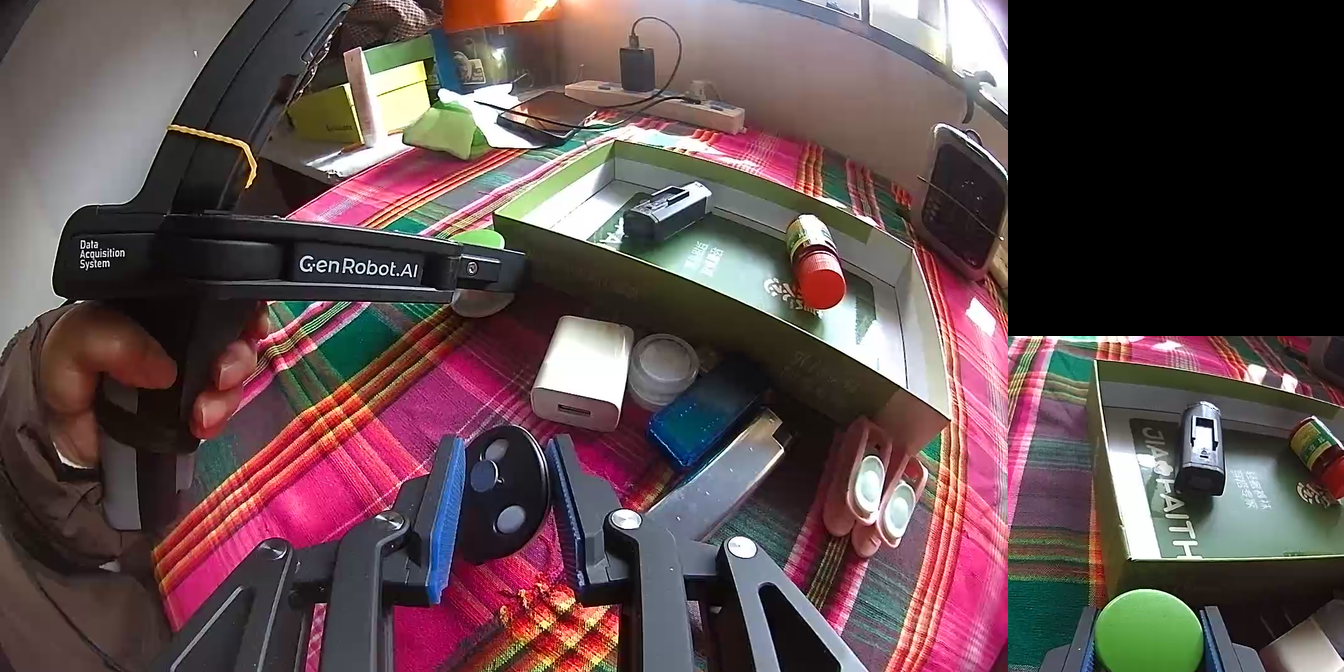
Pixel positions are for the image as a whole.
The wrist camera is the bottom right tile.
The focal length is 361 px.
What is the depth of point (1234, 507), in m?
0.199
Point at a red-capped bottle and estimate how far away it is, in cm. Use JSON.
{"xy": [1324, 461], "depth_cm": 21.9}
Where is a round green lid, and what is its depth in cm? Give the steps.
Pixel: (1149, 640)
Edge pixels: (1094, 640), (1203, 640)
Size in pixels = 1203 - 1094 = 109 px
Actual size ≈ 3.3 cm
Depth = focal length * actual size / size in pixels = 361 * 3.3 / 109 = 10.9 cm
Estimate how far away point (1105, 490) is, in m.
0.153
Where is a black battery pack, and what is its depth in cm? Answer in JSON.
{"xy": [1201, 449], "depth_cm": 19.1}
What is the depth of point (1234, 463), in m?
0.225
